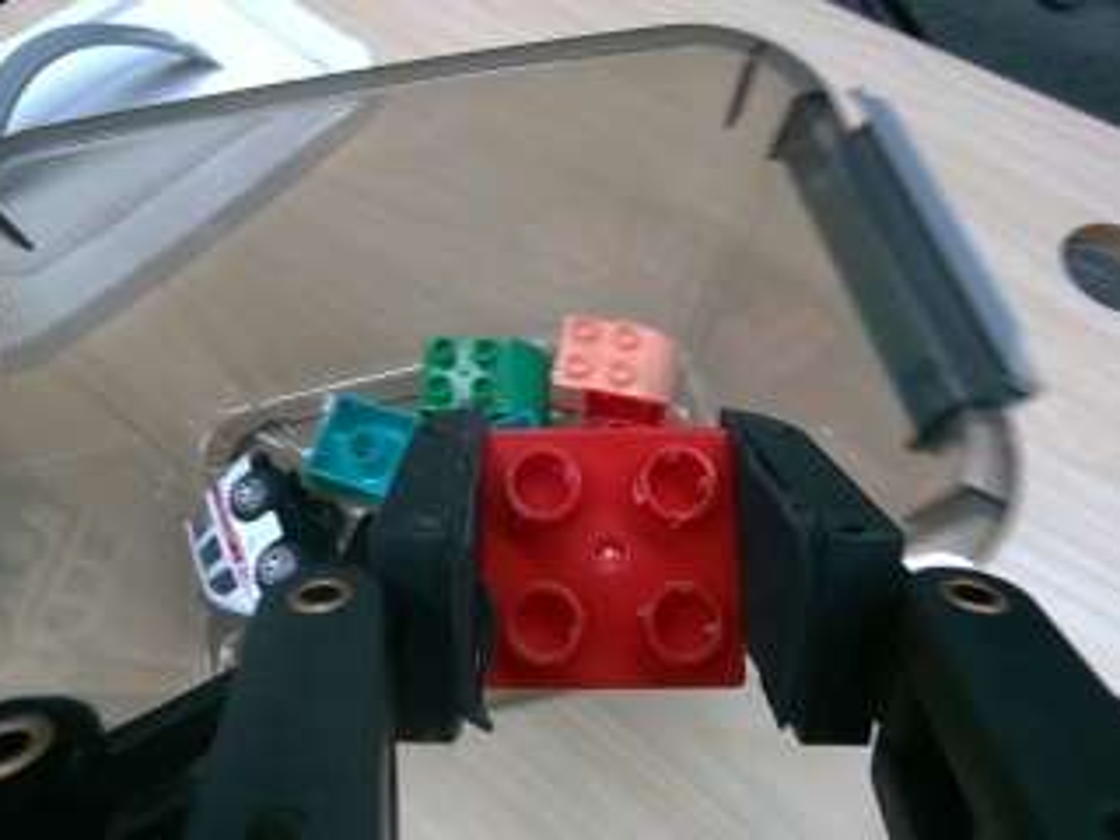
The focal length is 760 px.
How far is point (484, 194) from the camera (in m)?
0.25
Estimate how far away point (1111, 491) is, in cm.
28.8
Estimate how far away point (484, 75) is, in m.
0.21
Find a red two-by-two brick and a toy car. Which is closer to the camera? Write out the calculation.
Red two-by-two brick: at (607, 498), depth ≈ 9.6 cm
Toy car: at (264, 533), depth ≈ 23.4 cm
Depths: 9.6 < 23.4
Closer to the camera: red two-by-two brick
